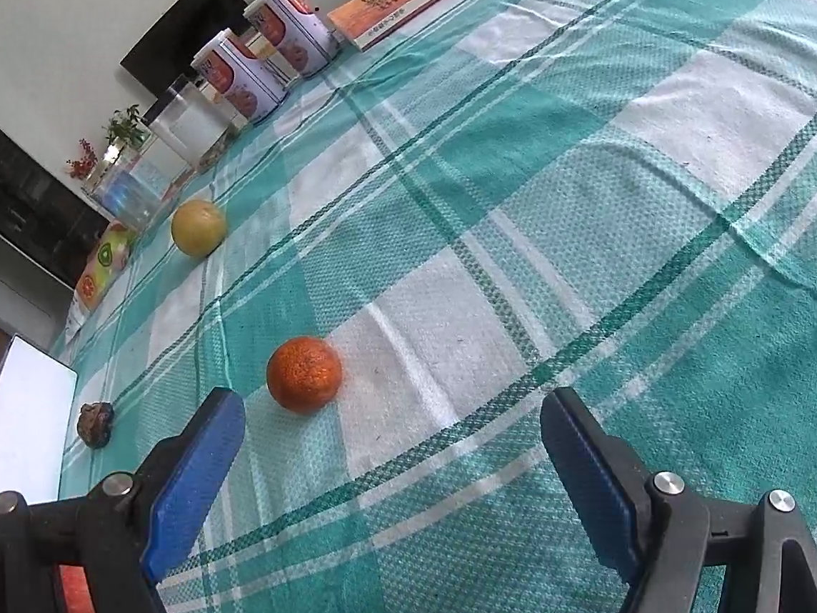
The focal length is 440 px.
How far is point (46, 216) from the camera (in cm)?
257.5
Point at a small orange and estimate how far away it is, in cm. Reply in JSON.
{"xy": [302, 371], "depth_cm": 16.6}
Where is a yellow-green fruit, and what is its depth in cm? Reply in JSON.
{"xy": [198, 226], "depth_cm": 33.8}
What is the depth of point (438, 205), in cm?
21.2
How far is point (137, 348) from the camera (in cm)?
35.5
